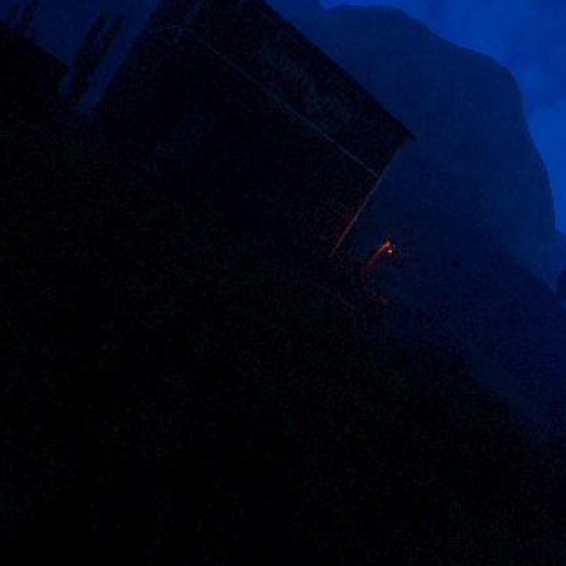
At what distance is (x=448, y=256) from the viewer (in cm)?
3917

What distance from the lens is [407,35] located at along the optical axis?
6564cm

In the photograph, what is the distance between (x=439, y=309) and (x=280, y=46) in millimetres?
22133

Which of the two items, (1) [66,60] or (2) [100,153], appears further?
(1) [66,60]

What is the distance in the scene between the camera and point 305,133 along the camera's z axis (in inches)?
872

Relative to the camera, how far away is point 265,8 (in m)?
20.1

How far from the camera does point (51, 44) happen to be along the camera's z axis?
1603 inches

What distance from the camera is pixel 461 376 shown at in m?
22.8

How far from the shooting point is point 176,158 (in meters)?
28.4

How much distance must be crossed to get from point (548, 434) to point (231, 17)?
19.8 meters

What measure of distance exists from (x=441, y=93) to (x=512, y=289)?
26561 mm

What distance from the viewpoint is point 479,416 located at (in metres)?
15.8

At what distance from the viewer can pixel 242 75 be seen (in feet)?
66.9

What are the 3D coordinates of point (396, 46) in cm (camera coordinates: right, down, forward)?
(1224, -2596, 6261)

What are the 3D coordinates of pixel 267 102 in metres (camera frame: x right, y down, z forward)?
(-0.60, -6.72, 21.12)

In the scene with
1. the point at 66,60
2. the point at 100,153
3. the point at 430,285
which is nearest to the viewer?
the point at 100,153

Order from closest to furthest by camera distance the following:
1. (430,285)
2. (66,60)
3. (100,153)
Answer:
(100,153) → (430,285) → (66,60)

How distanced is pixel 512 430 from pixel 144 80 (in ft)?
53.3

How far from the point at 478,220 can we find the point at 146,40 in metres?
33.7

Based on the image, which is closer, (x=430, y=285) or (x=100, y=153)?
(x=100, y=153)

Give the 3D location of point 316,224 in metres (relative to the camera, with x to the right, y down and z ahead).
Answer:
(1.33, -2.49, 23.75)

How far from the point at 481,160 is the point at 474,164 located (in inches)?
49.4
